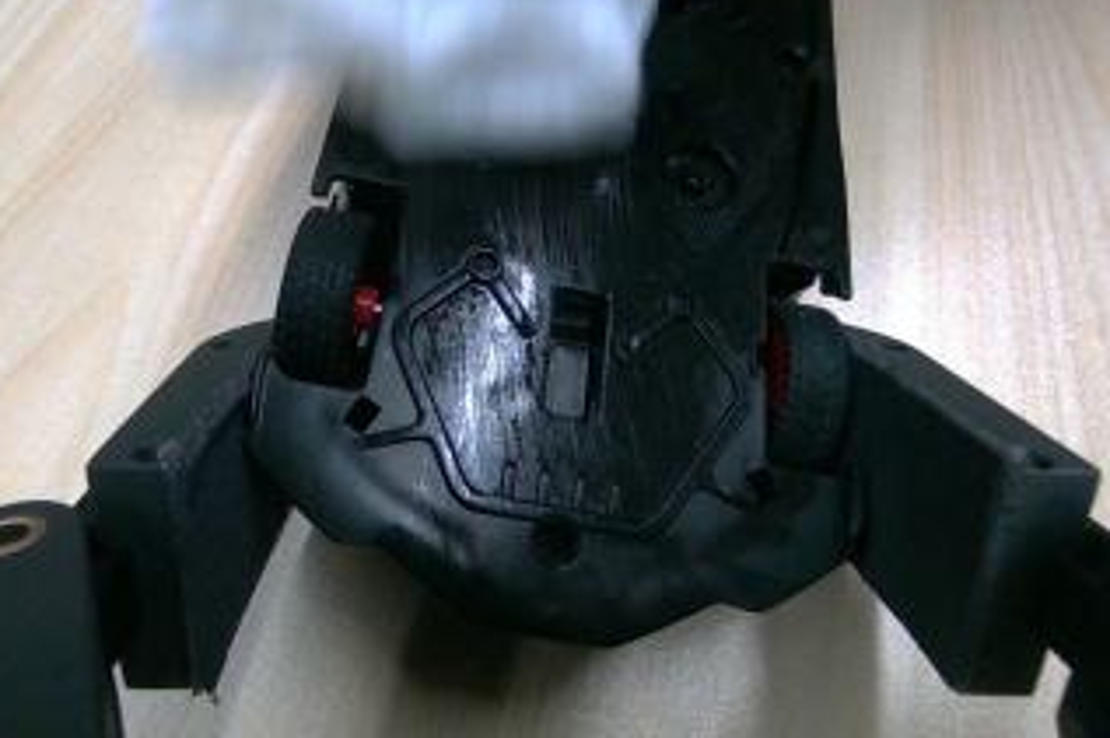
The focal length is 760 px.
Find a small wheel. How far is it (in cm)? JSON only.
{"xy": [313, 341], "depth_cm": 7.8}
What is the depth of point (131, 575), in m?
0.06
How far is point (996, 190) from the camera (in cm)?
12.5
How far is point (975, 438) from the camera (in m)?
0.06
